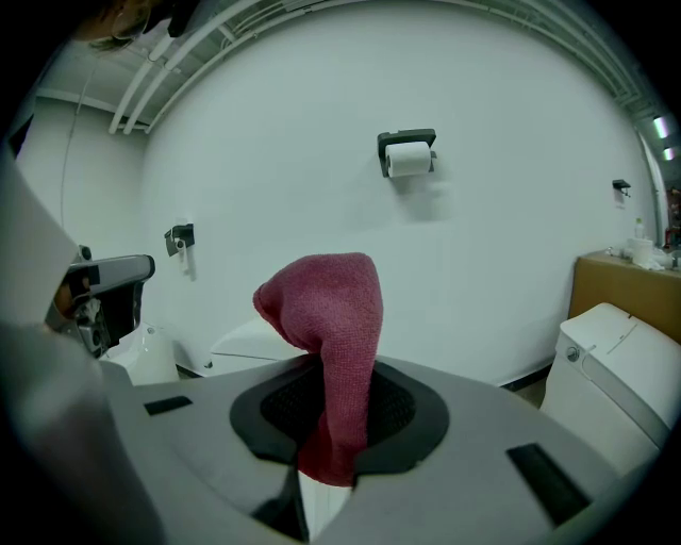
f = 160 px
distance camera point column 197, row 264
Roughly 0.683 m.
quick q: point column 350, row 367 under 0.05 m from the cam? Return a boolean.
False
